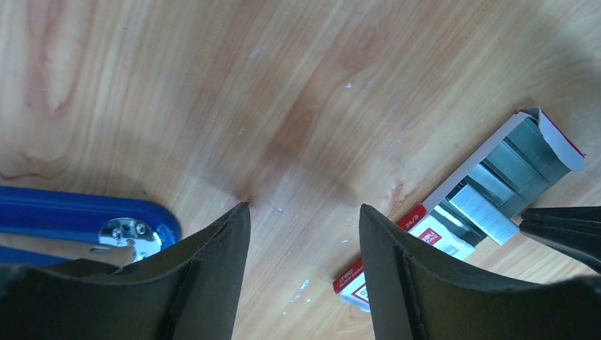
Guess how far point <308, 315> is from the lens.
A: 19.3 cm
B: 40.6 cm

A

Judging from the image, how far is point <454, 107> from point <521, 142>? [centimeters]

3.3 cm

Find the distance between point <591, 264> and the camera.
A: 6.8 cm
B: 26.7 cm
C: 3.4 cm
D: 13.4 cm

D

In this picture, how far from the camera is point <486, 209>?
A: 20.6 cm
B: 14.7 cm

B

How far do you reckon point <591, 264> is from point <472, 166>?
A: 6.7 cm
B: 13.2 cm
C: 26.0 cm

A

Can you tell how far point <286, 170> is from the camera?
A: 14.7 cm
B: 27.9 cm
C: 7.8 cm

A

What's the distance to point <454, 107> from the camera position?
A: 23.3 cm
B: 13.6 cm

B

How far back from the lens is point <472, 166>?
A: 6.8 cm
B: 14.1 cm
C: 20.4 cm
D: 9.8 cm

B

